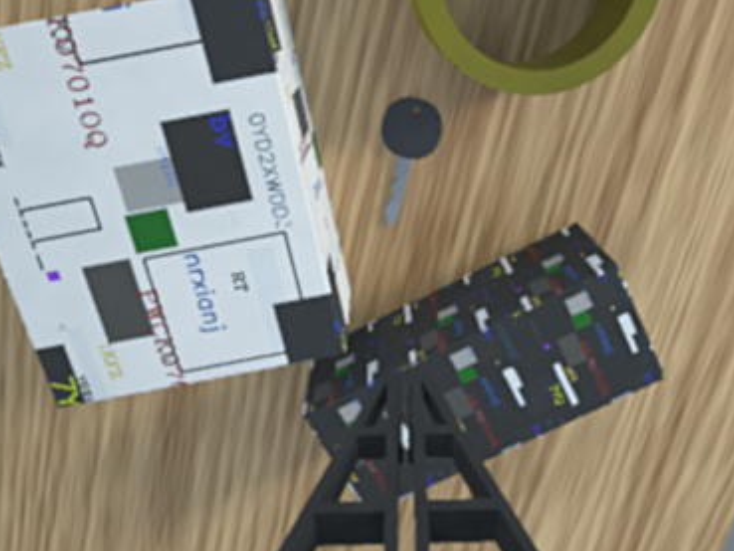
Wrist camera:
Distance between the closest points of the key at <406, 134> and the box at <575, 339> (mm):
41 millimeters
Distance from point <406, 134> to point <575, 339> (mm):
117 millimeters
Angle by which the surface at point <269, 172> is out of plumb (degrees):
90 degrees
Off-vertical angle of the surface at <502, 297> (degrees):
0 degrees
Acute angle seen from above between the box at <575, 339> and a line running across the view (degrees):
28 degrees
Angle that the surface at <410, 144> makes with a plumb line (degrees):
90 degrees
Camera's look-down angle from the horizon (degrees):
70 degrees
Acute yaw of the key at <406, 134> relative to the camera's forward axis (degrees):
12 degrees
